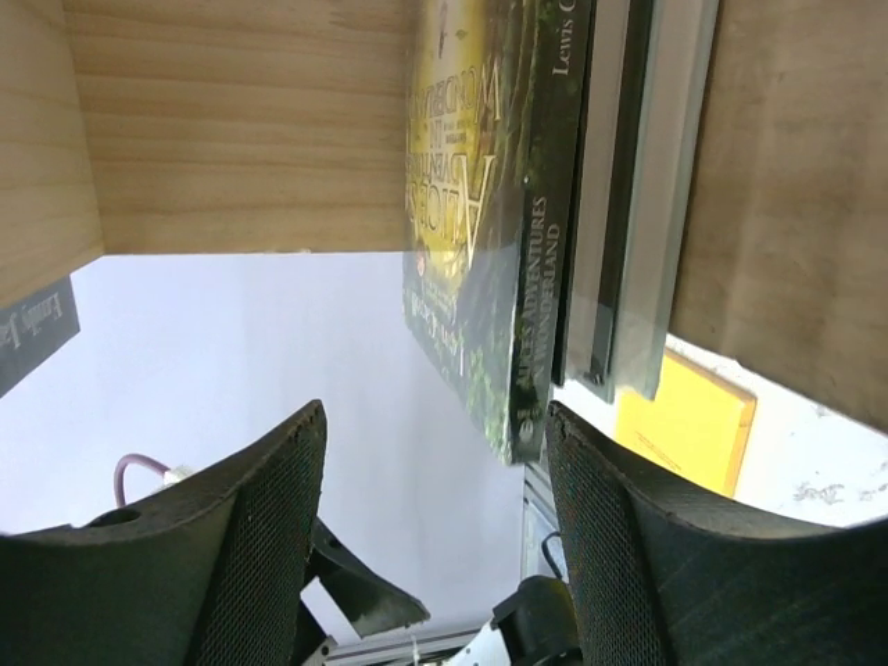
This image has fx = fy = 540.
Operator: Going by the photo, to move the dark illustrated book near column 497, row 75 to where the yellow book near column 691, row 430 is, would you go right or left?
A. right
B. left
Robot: A
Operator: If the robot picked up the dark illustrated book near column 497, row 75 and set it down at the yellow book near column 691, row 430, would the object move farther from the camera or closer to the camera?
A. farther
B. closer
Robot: A
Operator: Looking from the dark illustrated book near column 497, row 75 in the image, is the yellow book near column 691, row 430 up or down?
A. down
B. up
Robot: A
